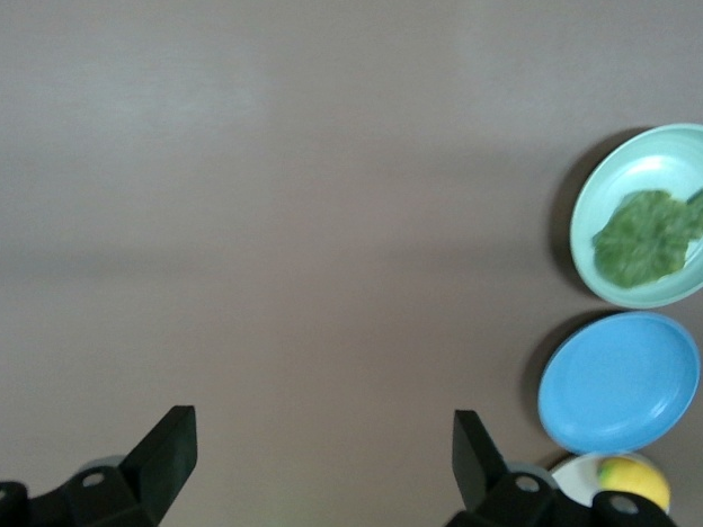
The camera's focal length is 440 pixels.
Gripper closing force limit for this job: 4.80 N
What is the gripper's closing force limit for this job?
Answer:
4.80 N
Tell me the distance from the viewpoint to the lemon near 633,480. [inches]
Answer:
Depth: 21.4 in.
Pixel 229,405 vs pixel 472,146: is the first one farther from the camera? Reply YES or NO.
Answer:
YES
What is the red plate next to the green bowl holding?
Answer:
The plate is blue, not red, and it's empty.
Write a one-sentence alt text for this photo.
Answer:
A gripper's black fingers reach over a plain surface with dishes, a leafy green and a yellow fruit along the right side.
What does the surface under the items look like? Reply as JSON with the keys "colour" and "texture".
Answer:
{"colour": "greyish beige", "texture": "smooth"}
